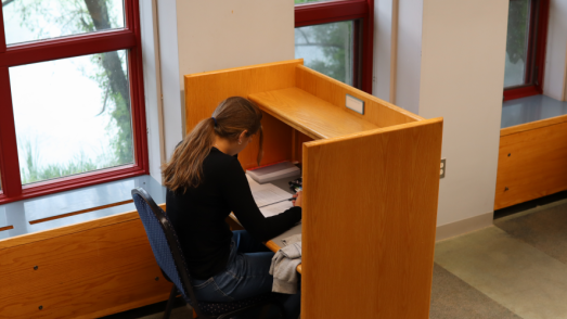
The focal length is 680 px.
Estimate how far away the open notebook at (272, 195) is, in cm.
264.1
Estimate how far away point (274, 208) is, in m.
2.54
